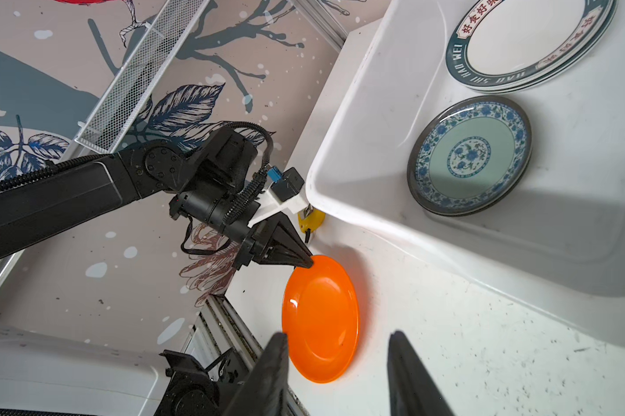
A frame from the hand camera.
Suppose the teal-blue floral plate located at (469, 155) gets flicked horizontally so it crosses the whole picture before leaving. Does it go left or right?
Answer:
Left
Should someone behind the camera, looking the same way, grab the teal-blue floral plate located at (469, 155) with their left or right hand to avoid reaching across their body?
Answer:
Right
